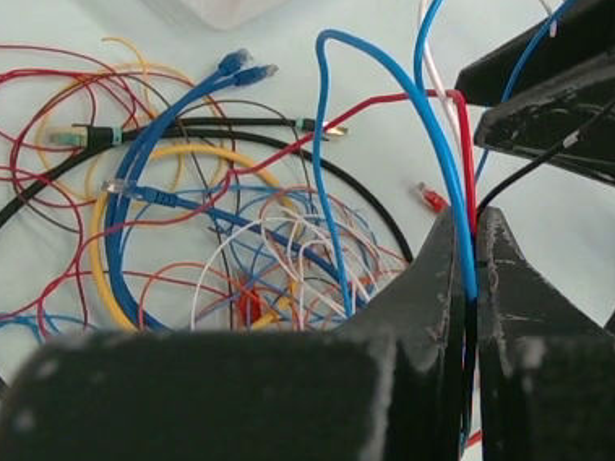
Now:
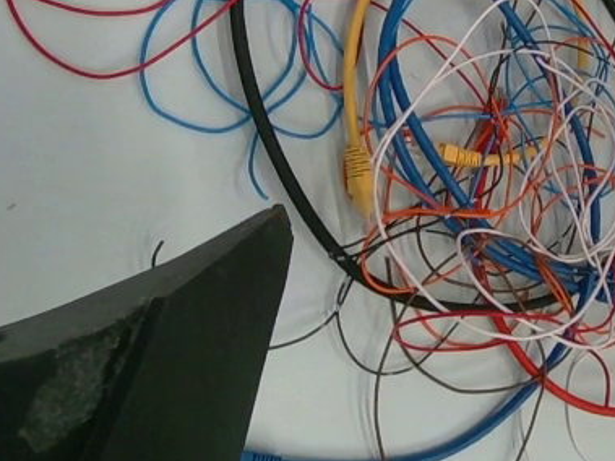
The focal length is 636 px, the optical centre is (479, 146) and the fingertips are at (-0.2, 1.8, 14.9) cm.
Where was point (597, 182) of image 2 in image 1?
[351, 289]
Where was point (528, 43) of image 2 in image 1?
[241, 223]
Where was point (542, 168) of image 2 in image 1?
[302, 306]
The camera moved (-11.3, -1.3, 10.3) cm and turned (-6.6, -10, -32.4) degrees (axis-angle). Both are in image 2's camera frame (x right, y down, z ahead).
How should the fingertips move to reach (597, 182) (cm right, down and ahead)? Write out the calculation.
In image 1: (351, 289)
Lens distortion: small
With the camera's turn undone = (351, 289) rotated by (6.6, 10, 32.4) degrees = (425, 158)
Parallax in x = 425 - 597 = -172 px
Pixels from centre = 425 - 479 = -54 px
Depth = (focal length * move right - pixels from centre * move ahead) / parallax = (636 * (-11.3) - (-54) * 10.3) / (-172) = (-7186.8 - (-556.2)) / (-172) = -6630.6 / (-172) = 38.6 cm
Right of the camera = (x - centre x) * depth / focal length = (597 - 479) * 38.6 / 636 = 7.2 cm
Down from the camera = (y - centre y) * depth / focal length = (182 - 146) * 38.6 / 636 = 2.2 cm
Offset = (right, down, depth) - fingertips = (7.2, 2.2, 38.6) - (-0.2, 1.8, 14.9) = (7.4, 0.4, 23.7) cm
Would closing now pinch that exact spot? no
